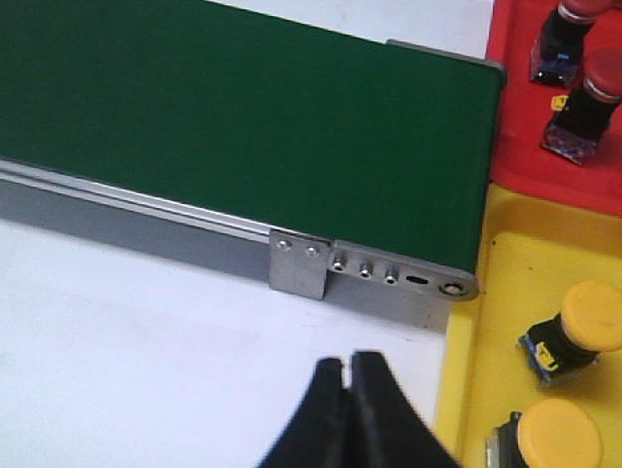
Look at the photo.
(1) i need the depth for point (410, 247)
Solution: ~13 inches.
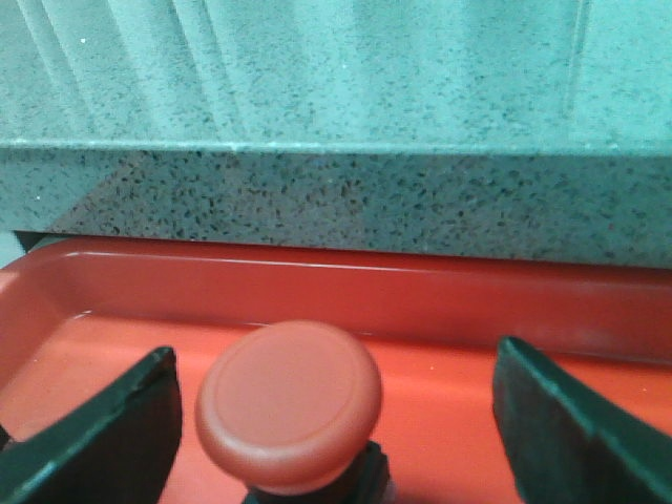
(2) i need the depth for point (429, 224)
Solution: ~6 inches.
